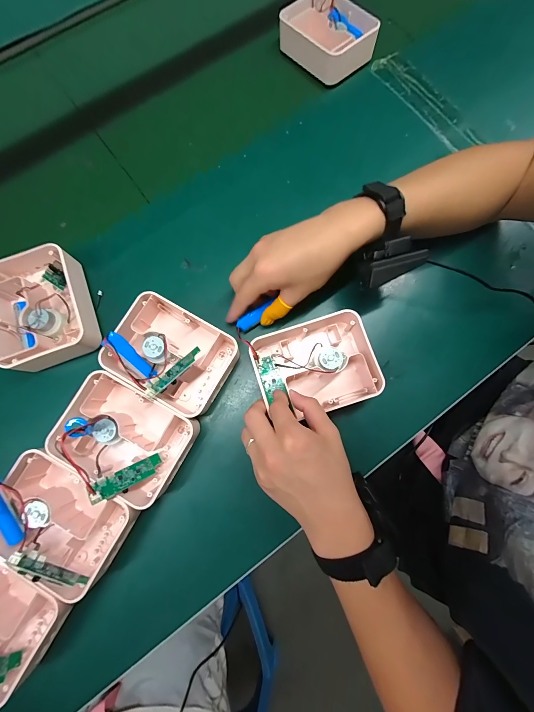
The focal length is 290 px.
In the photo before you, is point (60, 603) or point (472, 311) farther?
point (472, 311)

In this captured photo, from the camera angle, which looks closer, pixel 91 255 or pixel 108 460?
pixel 108 460

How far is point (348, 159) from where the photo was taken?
411mm

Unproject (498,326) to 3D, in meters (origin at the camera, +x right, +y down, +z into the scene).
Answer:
(0.287, -0.036, 0.360)

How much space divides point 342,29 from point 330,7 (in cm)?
4.1

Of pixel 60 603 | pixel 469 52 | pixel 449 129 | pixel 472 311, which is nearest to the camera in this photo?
pixel 60 603

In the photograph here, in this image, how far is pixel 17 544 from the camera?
0.287 m

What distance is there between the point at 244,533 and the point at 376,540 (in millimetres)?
148

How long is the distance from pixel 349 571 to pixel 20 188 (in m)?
0.629

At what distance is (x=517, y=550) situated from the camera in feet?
0.770

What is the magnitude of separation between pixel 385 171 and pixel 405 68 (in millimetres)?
174

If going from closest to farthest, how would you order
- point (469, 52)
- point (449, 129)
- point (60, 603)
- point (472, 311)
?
1. point (60, 603)
2. point (472, 311)
3. point (449, 129)
4. point (469, 52)

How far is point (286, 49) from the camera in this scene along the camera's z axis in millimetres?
454

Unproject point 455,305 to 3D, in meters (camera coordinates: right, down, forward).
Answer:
(0.239, -0.063, 0.368)

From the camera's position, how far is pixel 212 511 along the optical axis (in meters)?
0.329

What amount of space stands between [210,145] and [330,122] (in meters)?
0.177

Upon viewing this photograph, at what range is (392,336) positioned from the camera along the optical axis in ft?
1.205

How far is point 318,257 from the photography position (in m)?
0.283

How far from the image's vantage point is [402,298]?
0.376 m

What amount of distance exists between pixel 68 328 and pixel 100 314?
0.038 meters

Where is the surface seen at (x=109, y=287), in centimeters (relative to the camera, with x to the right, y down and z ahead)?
(-20.3, -8.7, 37.3)

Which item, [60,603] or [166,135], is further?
[166,135]

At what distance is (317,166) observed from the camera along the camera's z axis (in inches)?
16.25
